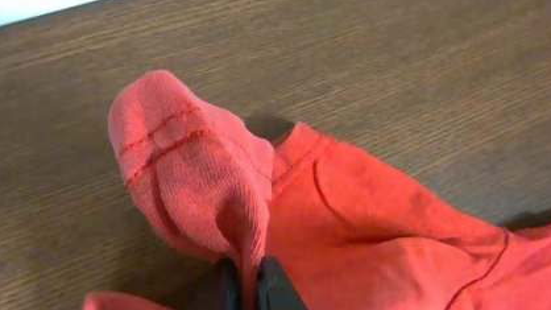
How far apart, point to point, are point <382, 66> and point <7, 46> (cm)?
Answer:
About 19.7 cm.
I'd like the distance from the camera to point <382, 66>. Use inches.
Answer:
About 9.5 in.
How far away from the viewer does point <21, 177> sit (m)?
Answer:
Somewhere near 0.189 m.
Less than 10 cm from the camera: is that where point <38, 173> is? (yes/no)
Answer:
No
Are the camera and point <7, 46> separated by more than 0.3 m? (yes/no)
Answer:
No
